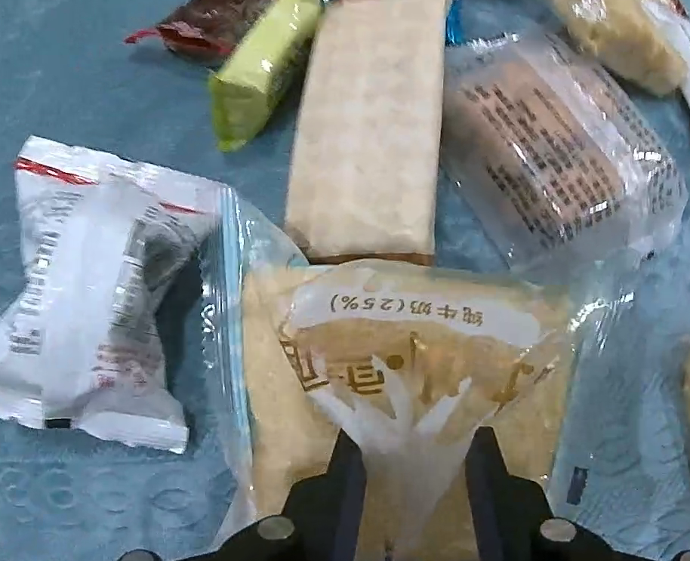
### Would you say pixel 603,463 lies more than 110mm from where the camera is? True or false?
True

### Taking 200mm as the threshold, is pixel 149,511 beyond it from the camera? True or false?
False

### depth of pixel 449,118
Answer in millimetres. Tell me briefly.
Roughly 150mm.

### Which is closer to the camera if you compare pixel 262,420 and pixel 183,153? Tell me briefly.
Pixel 262,420.

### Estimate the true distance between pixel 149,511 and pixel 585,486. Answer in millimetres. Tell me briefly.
About 173mm.

